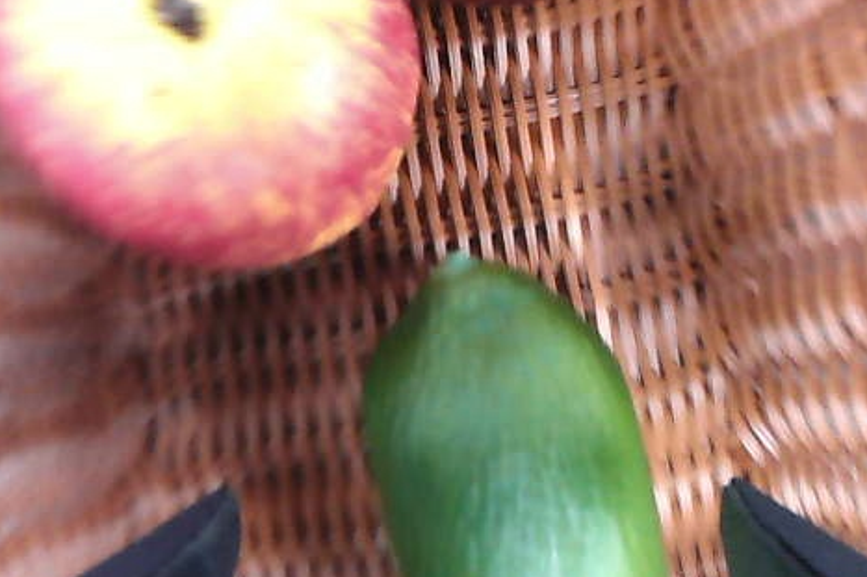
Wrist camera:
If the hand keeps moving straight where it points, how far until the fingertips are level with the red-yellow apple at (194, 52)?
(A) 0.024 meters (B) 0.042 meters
A
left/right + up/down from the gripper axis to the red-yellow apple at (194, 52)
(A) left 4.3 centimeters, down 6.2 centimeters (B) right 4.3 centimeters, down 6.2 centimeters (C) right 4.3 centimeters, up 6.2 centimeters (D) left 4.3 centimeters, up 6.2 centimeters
D
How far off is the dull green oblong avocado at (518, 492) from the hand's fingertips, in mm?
15 millimeters.
